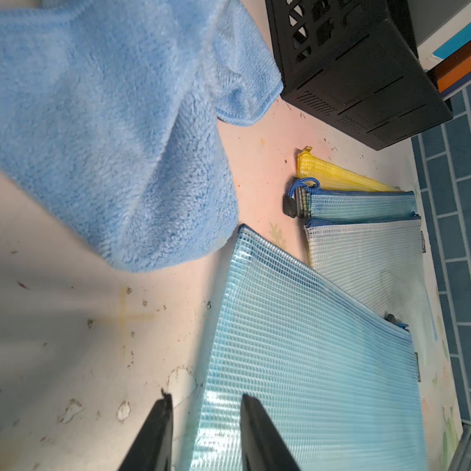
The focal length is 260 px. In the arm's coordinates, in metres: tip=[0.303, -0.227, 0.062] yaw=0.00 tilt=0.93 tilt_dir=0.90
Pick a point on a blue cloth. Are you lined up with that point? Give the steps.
Blue cloth: pixel (88, 90)
Spot straight below the gripper: (145, 376)
Gap right in the picture ≈ -0.045 m
Gap up in the picture ≈ 0.113 m
Picture right, in the arm's axes = (cos(yaw), sin(yaw)) = (cos(0.00), sin(0.00)) = (1.000, 0.000)
Picture up, in the arm's axes = (-sin(yaw), cos(yaw)) = (0.000, 1.000)
Move = gap right × picture right + gap up × picture up = -0.045 × (1.000, 0.000) + 0.113 × (0.000, 1.000) = (-0.045, 0.113) m
New position = tip + move = (0.303, -0.227) + (-0.045, 0.113) = (0.258, -0.114) m
Distance to move = √((-0.045)² + 0.113²) = 0.122 m
Lined up (within 0.02 m)? 0.122 ≥ 0.02, so no
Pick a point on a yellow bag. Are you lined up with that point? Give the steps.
Yellow bag: pixel (339, 179)
Spot straight below the gripper: (145, 376)
Gap right in the picture ≈ 0.222 m
Gap up in the picture ≈ 0.165 m
Picture right, in the arm's axes = (cos(yaw), sin(yaw)) = (cos(0.00), sin(0.00)) = (1.000, 0.000)
Picture up, in the arm's axes = (-sin(yaw), cos(yaw)) = (0.000, 1.000)
Move = gap right × picture right + gap up × picture up = 0.222 × (1.000, 0.000) + 0.165 × (0.000, 1.000) = (0.222, 0.165) m
New position = tip + move = (0.303, -0.227) + (0.222, 0.165) = (0.525, -0.062) m
Distance to move = √(0.222² + 0.165²) = 0.277 m
Lined up (within 0.02 m)? 0.277 ≥ 0.02, so no
